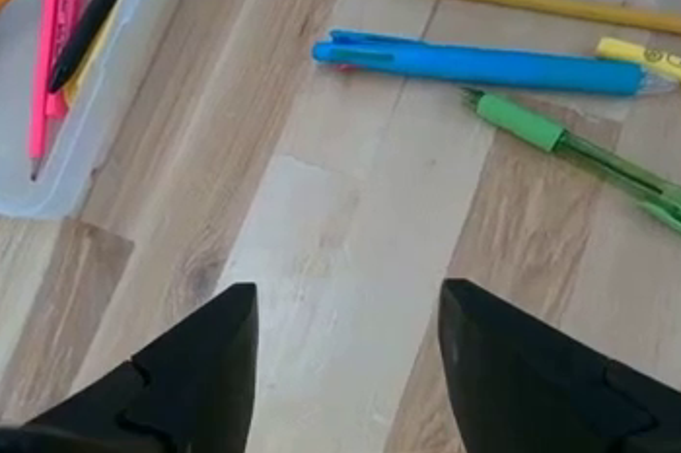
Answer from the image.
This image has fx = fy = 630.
> Which direction should a lid resting on the green pen at pixel (641, 181) be shifted in the image to cover the blue pen at pixel (485, 67) instead, left or right?
Left
> If the green pen at pixel (641, 181) is handed over to where the blue pen at pixel (485, 67) sits, which way does it travel in the image, right or left?
Left
